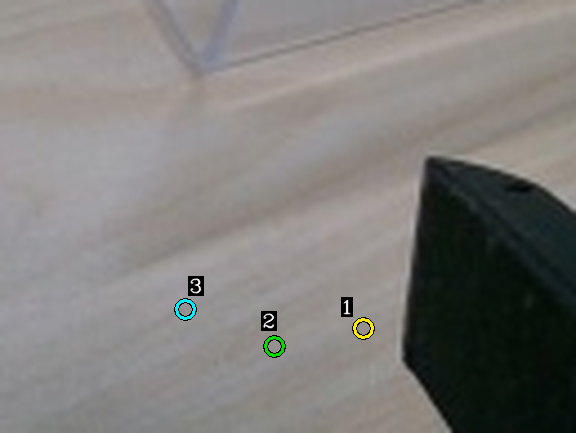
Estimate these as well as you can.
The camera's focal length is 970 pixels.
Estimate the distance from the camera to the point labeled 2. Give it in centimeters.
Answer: 15.0 cm
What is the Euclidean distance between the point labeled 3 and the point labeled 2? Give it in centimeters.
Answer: 1.5 cm
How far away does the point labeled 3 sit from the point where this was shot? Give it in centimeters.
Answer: 14.8 cm
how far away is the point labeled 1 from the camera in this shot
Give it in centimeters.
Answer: 15.7 cm
